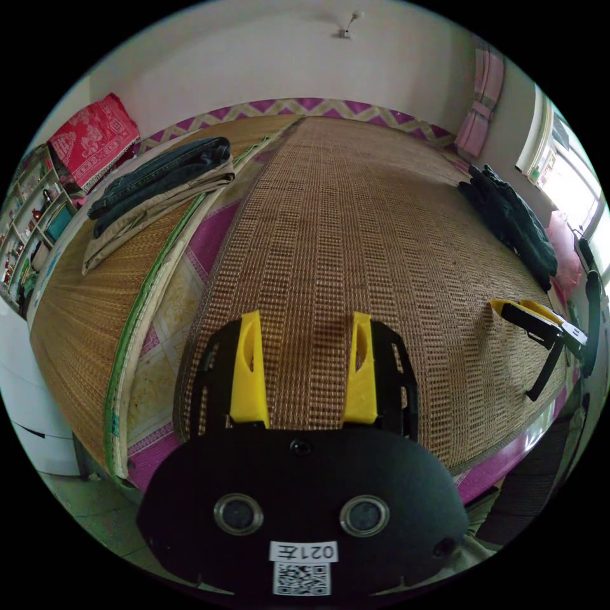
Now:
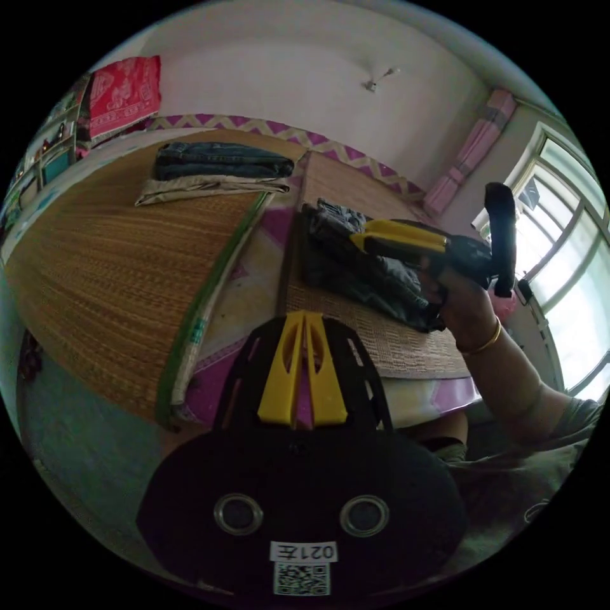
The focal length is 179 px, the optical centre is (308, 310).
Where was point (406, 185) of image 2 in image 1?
[430, 130]
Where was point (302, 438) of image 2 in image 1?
on the gripper
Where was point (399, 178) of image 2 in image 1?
[420, 123]
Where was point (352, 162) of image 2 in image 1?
[359, 116]
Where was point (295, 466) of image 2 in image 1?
on the gripper
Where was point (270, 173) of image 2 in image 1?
[202, 168]
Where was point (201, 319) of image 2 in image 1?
[115, 415]
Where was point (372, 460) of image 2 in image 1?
on the gripper
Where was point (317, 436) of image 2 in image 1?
on the gripper
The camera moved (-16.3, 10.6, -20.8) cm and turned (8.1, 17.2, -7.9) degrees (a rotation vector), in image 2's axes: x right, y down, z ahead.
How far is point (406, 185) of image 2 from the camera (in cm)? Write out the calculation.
In image 1: (430, 130)
Lens distortion: too large to triangulate
Depth ~ 175.4 cm
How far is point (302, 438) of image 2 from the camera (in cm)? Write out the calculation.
In image 1: it moves with the camera, so can't triangulate
Depth ~ 5.0 cm
